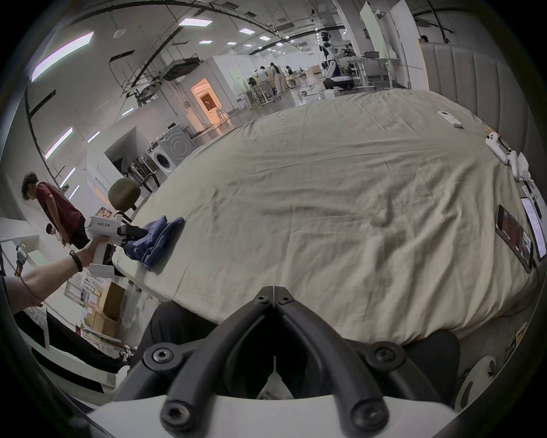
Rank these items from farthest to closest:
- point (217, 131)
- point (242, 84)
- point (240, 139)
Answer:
1. point (242, 84)
2. point (217, 131)
3. point (240, 139)

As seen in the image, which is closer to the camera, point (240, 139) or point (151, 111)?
point (240, 139)

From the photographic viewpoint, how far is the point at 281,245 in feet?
0.845

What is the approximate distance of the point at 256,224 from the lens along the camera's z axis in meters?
0.312

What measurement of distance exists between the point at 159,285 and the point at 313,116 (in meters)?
0.822

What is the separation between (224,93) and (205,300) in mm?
7827

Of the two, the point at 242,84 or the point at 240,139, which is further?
the point at 242,84

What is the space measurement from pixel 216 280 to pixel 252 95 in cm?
706.5

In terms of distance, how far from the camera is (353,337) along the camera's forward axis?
135 mm

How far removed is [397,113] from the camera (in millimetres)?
392

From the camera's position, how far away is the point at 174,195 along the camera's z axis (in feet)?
2.214

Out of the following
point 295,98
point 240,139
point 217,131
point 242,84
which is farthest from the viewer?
point 242,84

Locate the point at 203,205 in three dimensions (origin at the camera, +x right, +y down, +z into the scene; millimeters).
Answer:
(-208, -40, 453)

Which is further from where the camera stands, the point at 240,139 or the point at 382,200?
the point at 240,139

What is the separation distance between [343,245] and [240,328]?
0.190 m

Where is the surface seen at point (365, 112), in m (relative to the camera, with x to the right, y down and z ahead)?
(0.355, -0.409, 0.468)

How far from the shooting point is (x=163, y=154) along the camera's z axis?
2144mm

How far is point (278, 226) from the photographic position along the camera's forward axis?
0.286m

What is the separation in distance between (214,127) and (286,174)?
6.928 metres

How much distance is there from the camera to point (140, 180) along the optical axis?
5.358m

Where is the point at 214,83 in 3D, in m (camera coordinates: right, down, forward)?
(-2.530, -5.802, 5.043)

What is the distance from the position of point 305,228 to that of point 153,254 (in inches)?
15.79

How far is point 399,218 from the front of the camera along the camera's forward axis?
0.198 m
